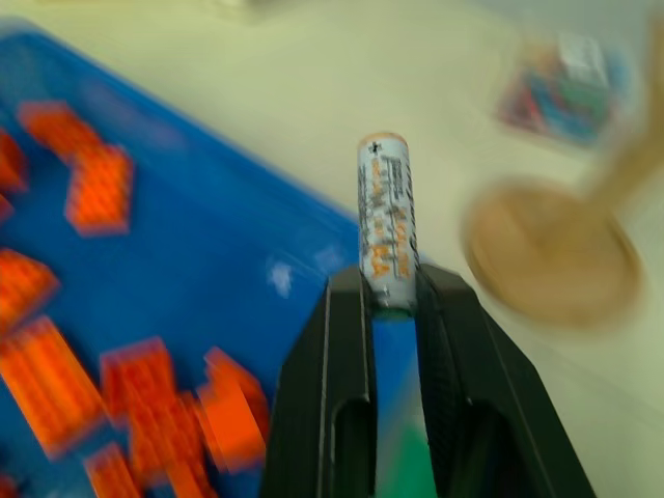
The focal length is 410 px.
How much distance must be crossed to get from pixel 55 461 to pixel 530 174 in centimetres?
37.3

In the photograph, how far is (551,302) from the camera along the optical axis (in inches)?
10.68

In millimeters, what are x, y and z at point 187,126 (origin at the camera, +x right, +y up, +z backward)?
(-81, 70, -234)

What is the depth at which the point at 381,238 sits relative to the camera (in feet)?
0.325

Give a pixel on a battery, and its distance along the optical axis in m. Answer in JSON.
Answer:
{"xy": [384, 220], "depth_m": 0.101}

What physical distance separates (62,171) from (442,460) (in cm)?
31.1

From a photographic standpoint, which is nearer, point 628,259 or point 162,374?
point 162,374

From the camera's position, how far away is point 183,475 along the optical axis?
17.9 cm

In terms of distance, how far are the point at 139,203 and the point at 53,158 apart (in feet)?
0.266

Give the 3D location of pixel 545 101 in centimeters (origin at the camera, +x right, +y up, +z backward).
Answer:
(19.6, 13.3, -36.9)

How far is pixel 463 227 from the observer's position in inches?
11.81

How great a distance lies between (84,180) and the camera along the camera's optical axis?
0.903 feet

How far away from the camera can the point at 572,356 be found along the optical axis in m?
0.254

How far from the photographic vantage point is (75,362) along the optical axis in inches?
8.07

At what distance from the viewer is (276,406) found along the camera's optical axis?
6.0 cm

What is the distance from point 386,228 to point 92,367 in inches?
7.37

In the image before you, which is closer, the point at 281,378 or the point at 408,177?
the point at 281,378

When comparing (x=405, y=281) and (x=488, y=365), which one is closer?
(x=488, y=365)
